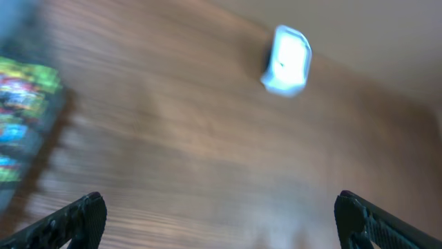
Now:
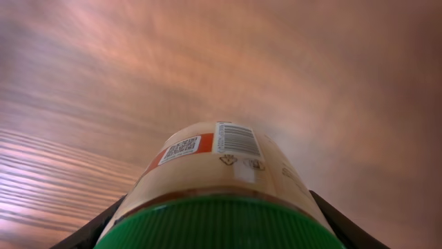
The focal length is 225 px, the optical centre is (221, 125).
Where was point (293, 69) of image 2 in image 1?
[301, 136]
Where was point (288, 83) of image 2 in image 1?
[300, 146]
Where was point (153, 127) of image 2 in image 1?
[222, 192]
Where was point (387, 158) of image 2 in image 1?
[388, 190]
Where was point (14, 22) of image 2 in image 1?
[135, 136]
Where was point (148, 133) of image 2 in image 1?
[219, 198]
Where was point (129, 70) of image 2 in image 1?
[201, 154]
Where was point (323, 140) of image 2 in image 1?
[336, 183]
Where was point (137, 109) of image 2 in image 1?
[209, 181]
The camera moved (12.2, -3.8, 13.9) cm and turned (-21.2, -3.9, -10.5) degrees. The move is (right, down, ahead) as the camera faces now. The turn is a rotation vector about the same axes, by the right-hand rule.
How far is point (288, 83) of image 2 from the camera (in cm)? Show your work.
Match in image 1: (300, 146)
Lens distortion: small
With the camera's turn undone = (300, 146) rotated by (21.2, 3.9, 10.5) degrees = (322, 78)
Parallax in x = 322 - 288 = 34 px
Pixels from centre = 322 - 221 = 101 px
Depth = (focal length * move right - pixels from centre * move ahead) / parallax = (225 * 12.2 - 101 * 13.9) / 34 = (2745 - 1403.9) / 34 = 1341.1 / 34 = 39.4 cm
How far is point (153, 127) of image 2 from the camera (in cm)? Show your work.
Match in image 1: (222, 192)
Lens distortion: small
With the camera's turn undone = (222, 192) rotated by (21.2, 3.9, 10.5) degrees = (233, 108)
Parallax in x = 233 - 153 = 80 px
Pixels from centre = 233 - 221 = 12 px
Depth = (focal length * move right - pixels from centre * move ahead) / parallax = (225 * 12.2 - 12 * 13.9) / 80 = (2745 - 166.8) / 80 = 2578.2 / 80 = 32.2 cm
